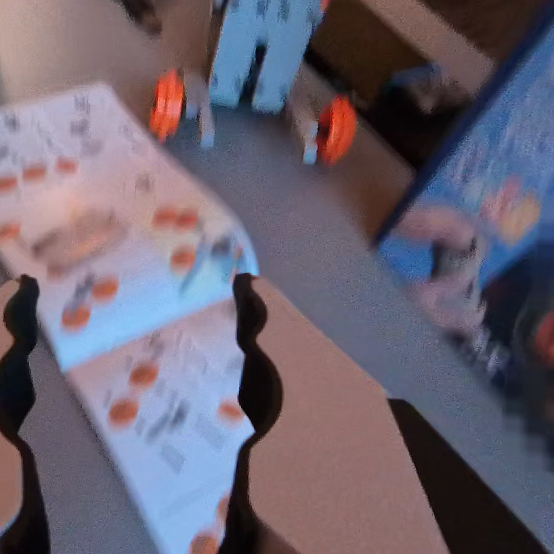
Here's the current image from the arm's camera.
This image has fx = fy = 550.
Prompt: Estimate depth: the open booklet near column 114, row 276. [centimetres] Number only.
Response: 27.1

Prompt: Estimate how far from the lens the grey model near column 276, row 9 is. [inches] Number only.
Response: 14.2

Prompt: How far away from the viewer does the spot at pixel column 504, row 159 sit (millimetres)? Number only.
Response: 291

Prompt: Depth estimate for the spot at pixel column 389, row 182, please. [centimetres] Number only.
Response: 41.4

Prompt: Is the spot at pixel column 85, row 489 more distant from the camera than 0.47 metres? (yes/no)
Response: no

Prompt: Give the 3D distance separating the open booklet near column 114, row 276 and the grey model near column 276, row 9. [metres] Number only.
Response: 0.201

